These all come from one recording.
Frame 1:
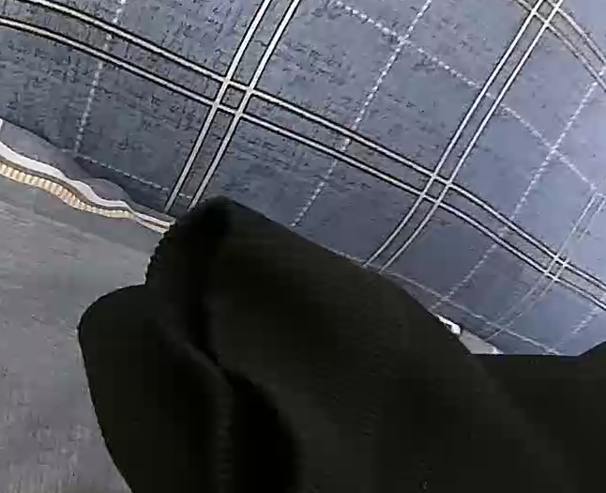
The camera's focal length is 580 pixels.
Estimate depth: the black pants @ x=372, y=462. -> 124 millimeters
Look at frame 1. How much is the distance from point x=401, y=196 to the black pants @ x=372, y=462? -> 303 millimeters
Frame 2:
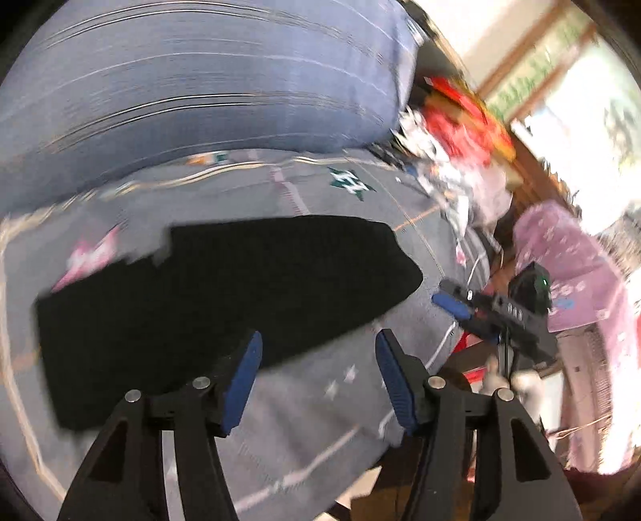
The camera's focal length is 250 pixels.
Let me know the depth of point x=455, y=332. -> 397 millimeters
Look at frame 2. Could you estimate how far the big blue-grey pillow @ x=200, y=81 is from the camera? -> 250 millimeters
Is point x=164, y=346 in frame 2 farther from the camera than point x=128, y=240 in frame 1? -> nope
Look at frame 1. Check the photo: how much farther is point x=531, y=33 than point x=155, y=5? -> 79 millimeters
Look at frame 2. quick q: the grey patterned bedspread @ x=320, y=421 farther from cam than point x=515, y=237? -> nope
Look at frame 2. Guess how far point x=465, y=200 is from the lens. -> 557 millimeters
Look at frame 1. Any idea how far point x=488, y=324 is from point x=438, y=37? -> 276 millimeters
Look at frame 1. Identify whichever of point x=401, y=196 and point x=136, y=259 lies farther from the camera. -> point x=401, y=196
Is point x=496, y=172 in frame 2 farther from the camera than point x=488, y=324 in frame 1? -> yep
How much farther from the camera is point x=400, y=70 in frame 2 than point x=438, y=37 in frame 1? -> 111 millimeters
